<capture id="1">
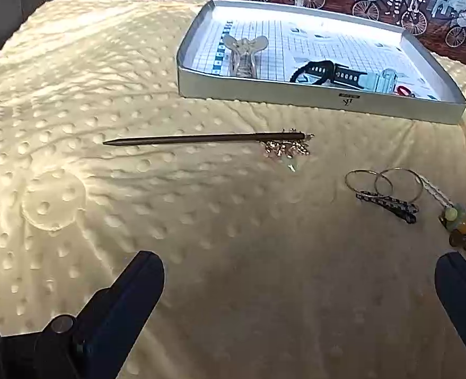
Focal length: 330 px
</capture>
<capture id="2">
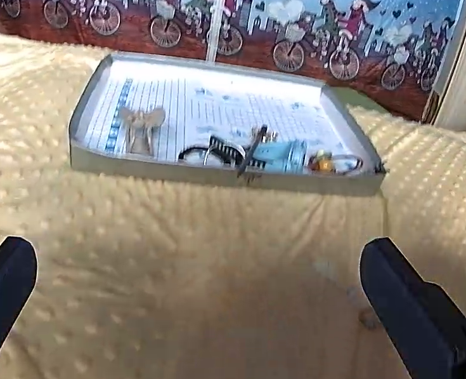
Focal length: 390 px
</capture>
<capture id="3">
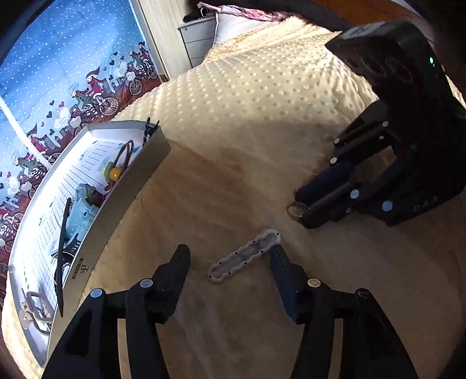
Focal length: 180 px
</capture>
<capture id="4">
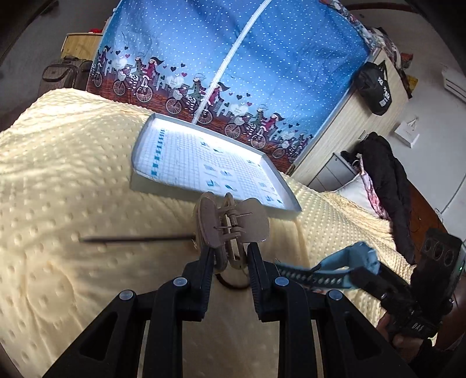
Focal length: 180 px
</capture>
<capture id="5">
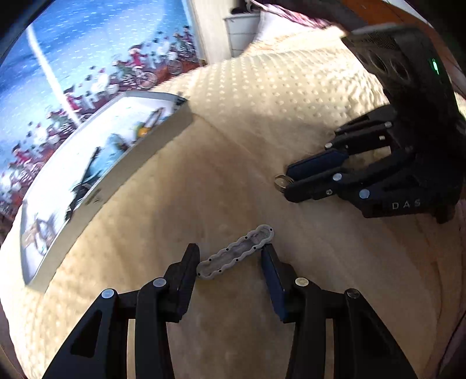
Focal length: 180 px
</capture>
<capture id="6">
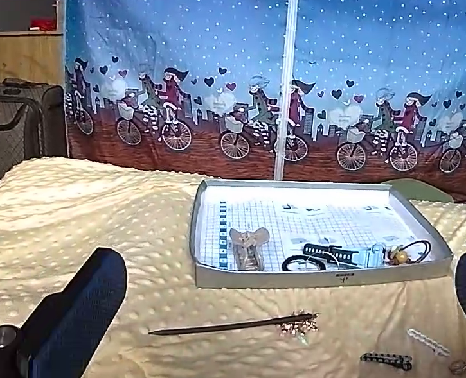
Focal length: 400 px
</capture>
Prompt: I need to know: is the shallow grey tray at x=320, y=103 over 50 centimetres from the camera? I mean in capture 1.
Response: No.

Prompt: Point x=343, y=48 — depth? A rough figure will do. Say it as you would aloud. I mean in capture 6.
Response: One hundred seven centimetres.

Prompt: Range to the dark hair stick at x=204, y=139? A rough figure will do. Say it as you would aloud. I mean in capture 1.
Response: Twenty-seven centimetres.

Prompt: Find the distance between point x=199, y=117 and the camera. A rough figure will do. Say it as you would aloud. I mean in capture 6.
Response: One hundred twenty-two centimetres.

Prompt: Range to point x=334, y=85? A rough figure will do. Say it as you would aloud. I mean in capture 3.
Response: Twenty centimetres.

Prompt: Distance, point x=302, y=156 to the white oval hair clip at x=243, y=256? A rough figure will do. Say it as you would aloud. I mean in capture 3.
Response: Eleven centimetres.

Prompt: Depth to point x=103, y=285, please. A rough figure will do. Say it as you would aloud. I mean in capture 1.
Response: Sixteen centimetres.

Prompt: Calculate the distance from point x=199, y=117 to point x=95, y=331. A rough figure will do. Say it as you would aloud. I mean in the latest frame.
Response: One hundred sixteen centimetres.

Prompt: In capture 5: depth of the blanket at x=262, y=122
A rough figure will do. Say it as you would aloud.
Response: Twenty-one centimetres.

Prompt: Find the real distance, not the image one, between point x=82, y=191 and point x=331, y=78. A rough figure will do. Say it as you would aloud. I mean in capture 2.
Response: Ninety-seven centimetres.

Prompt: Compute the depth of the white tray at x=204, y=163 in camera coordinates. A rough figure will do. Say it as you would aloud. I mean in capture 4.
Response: Thirty-seven centimetres.

